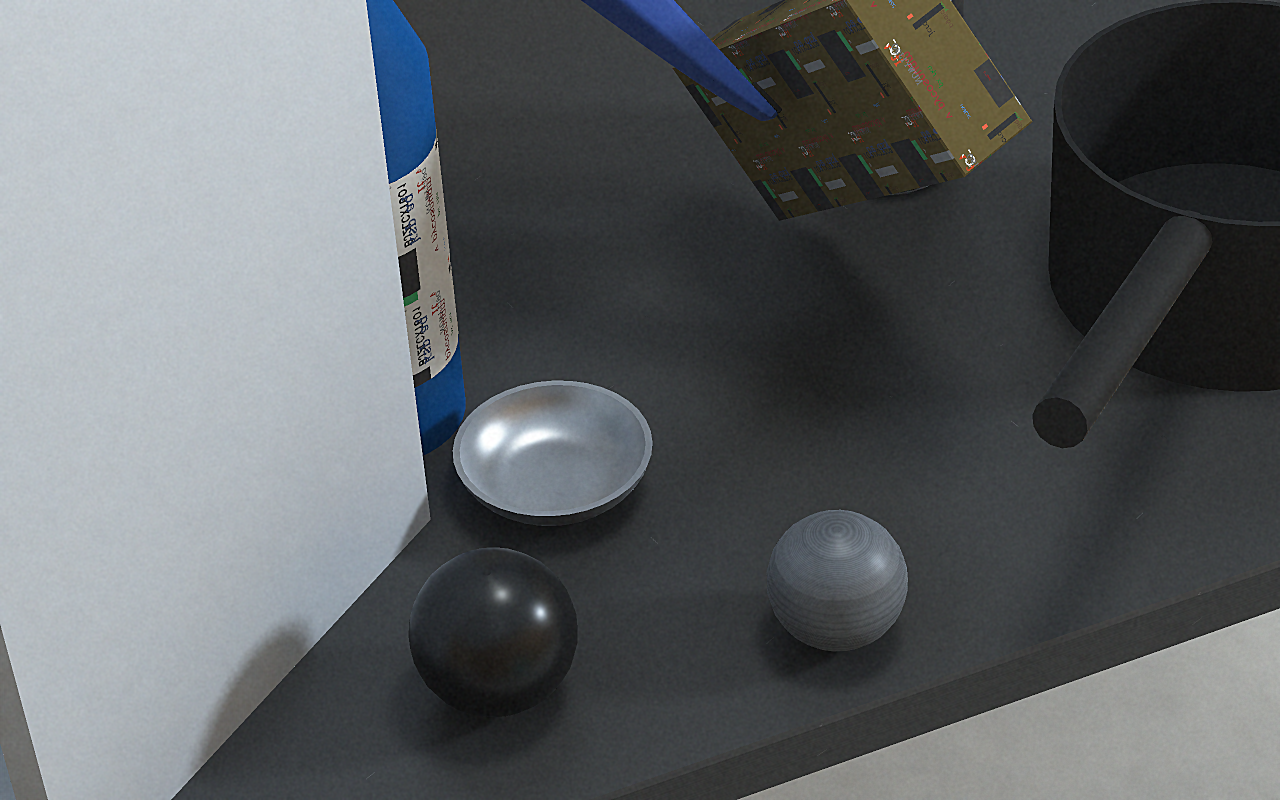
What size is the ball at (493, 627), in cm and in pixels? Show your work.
True size ≈ 6.6 cm
Opposite edges: (493, 547), (493, 716)
Size in pixels = 716 - 547 = 169 px
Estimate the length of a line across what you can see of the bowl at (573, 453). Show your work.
True size ≈ 8.4 cm
Opposite edges: (453, 453), (650, 453)
Size in pixels = 650 - 453 = 197 px
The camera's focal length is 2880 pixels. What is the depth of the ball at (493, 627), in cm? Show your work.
Distance = focal length · true size / size in pixels = 2880 · 6.6 / 169 = 112.5 cm
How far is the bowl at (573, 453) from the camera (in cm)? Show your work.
Distance = focal length · true size / size in pixels = 2880 · 8.4 / 197 = 122.8 cm
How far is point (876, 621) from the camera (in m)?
1.14
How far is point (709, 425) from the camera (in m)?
1.27
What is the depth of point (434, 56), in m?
1.49
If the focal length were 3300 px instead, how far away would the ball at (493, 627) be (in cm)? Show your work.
Distance = focal length · true size / size in pixels = 3300 · 6.6 / 169 = 128.9 cm
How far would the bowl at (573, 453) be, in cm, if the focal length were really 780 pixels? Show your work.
Distance = focal length · true size / size in pixels = 780 · 8.4 / 197 = 33.3 cm
